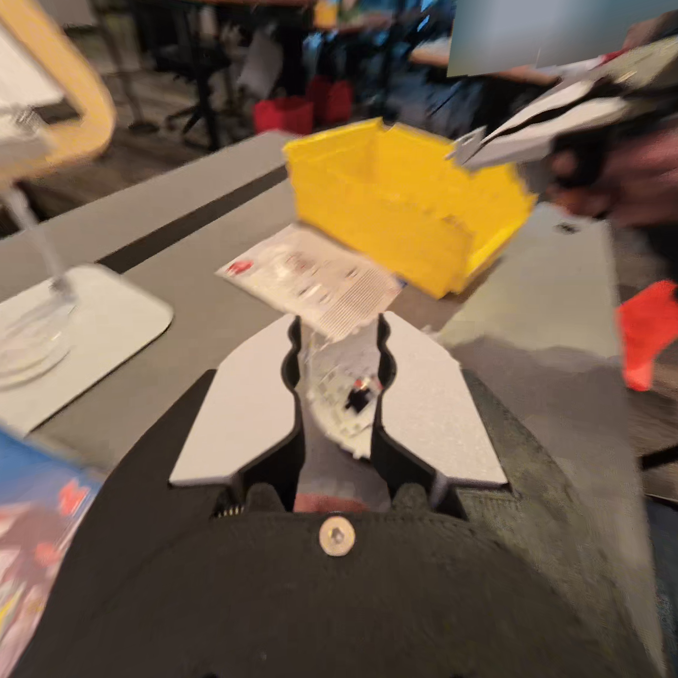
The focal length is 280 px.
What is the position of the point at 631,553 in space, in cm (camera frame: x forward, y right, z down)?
(20.9, 21.5, 15.8)

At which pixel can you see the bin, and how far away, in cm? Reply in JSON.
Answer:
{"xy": [403, 205], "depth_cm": 30.9}

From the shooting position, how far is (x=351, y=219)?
378 mm

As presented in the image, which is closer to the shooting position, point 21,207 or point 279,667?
point 279,667

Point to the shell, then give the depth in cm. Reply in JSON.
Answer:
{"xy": [341, 399], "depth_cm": 24.7}

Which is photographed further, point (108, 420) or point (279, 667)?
point (108, 420)

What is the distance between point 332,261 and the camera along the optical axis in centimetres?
39.9

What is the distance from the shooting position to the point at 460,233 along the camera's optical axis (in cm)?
28.4

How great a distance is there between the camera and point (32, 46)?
20.0 centimetres

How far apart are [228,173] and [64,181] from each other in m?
2.143

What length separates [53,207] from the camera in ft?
5.408

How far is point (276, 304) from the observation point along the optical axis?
0.339 metres

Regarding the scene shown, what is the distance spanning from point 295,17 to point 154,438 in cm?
300.0

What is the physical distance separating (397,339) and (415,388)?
1.04 inches

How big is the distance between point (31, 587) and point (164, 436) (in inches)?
6.49

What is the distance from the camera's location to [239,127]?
8.805 ft

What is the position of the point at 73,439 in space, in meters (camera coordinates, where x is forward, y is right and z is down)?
(0.231, -0.215, 0.082)

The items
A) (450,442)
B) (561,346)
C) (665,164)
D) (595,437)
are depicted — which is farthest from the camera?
(561,346)

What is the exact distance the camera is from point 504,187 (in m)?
0.408
